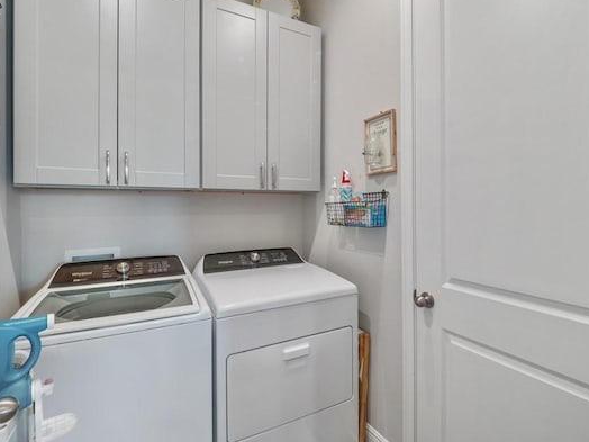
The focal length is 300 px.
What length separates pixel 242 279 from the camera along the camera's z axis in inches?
66.0

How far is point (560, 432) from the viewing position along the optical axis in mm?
921

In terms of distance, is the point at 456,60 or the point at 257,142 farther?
the point at 257,142

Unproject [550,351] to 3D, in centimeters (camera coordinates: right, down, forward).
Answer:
(77, 39, 93)

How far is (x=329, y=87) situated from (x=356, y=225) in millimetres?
997

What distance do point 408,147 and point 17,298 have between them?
6.68 ft

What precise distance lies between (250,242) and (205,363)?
1.05m

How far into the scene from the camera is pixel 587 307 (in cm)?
84

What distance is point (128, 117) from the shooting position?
154 centimetres

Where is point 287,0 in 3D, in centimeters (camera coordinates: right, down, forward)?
(-5, -156, 209)

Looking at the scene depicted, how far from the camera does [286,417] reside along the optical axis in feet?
4.73

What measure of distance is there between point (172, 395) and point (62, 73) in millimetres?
1499

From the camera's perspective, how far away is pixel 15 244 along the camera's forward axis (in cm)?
151

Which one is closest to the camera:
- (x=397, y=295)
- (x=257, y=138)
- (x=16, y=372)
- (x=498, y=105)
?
(x=16, y=372)

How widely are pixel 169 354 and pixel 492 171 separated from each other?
136 cm

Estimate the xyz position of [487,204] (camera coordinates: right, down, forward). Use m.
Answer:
(0.68, -0.06, 1.07)

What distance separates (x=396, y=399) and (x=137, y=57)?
218 centimetres

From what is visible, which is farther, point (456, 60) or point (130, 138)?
point (130, 138)

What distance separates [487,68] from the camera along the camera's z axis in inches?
40.9

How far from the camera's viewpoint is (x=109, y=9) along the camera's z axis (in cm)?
146

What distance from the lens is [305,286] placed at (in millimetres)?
1556

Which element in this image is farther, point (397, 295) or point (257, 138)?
point (257, 138)

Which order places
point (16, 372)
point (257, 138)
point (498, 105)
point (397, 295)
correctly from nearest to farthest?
point (16, 372)
point (498, 105)
point (397, 295)
point (257, 138)
